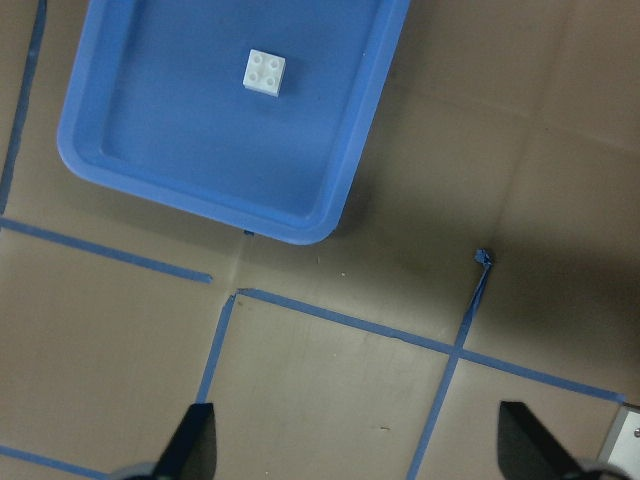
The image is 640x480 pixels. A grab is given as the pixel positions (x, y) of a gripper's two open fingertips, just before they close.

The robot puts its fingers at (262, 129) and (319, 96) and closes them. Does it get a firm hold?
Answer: No

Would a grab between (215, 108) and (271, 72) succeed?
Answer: No

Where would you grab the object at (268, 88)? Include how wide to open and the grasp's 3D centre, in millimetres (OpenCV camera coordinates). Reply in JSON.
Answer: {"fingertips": [[237, 66], [293, 83]], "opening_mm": 54, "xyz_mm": [-53, -154, 429]}

